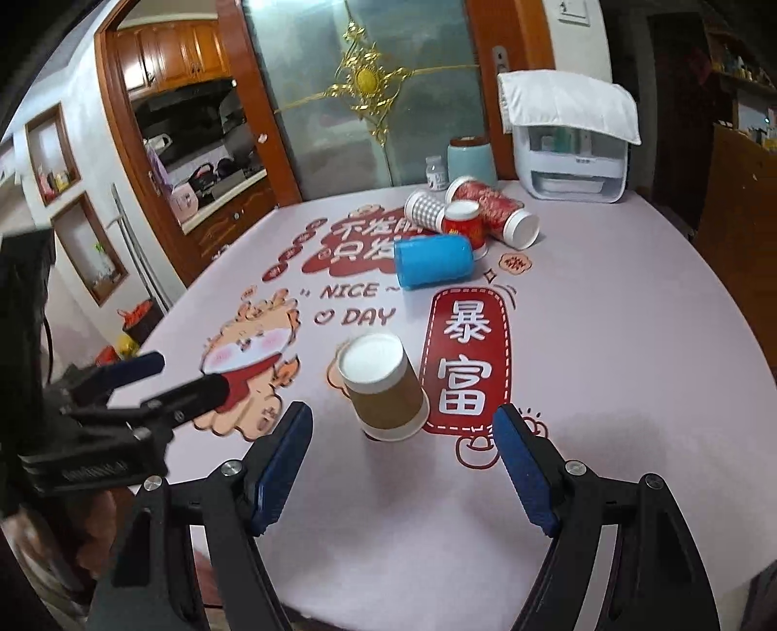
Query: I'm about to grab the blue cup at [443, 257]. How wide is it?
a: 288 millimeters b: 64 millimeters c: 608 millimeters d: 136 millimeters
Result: b
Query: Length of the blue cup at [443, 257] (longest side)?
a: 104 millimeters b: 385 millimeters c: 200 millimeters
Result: a
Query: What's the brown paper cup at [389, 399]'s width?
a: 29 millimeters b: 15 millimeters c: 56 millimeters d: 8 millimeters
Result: c
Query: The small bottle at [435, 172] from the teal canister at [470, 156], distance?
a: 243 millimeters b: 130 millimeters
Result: b
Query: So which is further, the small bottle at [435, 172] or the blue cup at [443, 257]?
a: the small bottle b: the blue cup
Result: a
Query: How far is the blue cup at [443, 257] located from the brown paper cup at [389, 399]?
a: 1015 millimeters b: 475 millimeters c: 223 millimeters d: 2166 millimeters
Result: c
